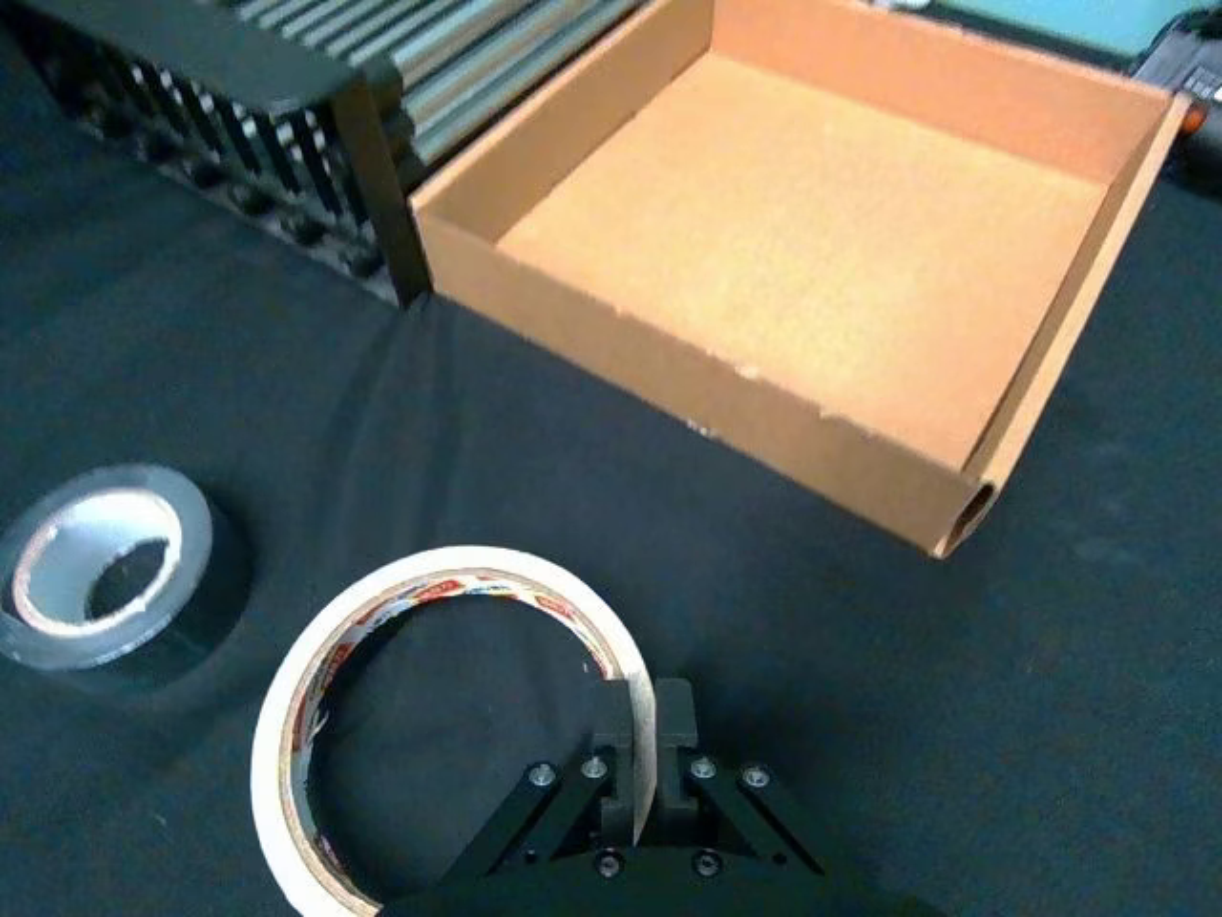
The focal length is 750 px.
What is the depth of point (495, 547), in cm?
22.1
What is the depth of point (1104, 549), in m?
0.21
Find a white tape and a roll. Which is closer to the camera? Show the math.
White tape: at (312, 879), depth ≈ 16.4 cm
Roll: at (125, 572), depth ≈ 21.9 cm
Depths: 16.4 < 21.9
Answer: white tape
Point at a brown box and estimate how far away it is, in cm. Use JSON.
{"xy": [829, 228], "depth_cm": 29.0}
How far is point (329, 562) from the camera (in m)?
0.22
